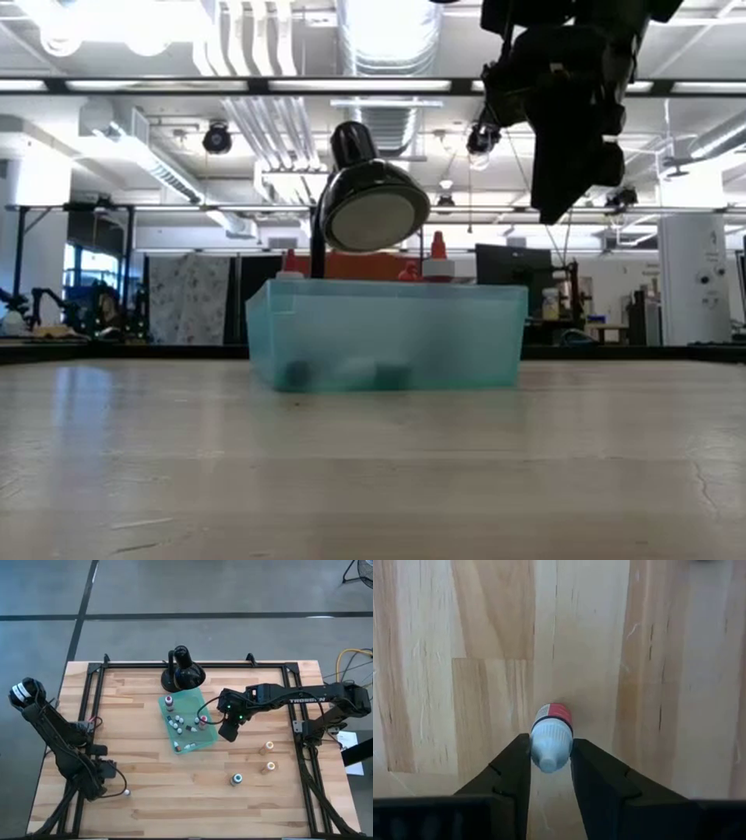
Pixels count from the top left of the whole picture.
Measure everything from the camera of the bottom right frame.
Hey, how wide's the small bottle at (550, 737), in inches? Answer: I'd say 0.7 in.
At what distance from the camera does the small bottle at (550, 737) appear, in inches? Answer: Close to 3.9 in.
